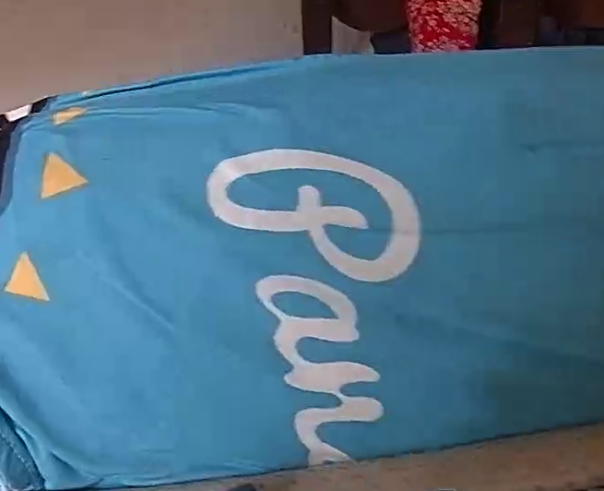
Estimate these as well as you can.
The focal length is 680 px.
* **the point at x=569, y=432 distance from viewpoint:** 11 inches
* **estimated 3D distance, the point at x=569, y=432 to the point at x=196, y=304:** 7 inches
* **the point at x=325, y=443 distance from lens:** 11 inches
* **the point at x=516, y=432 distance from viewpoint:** 11 inches
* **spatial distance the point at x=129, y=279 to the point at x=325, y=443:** 4 inches
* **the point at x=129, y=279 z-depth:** 11 inches
